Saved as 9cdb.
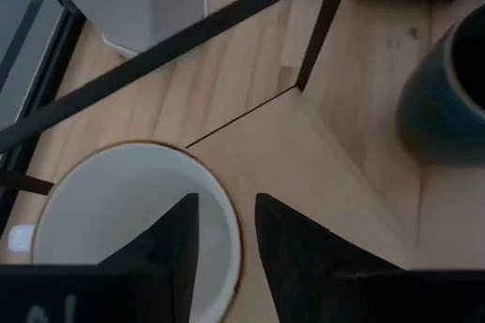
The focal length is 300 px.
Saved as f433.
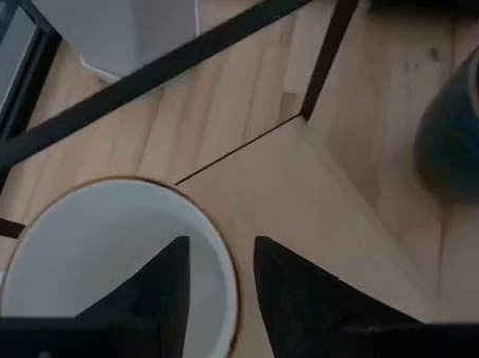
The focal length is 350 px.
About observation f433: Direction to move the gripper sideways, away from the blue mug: left.
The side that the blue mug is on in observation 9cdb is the right.
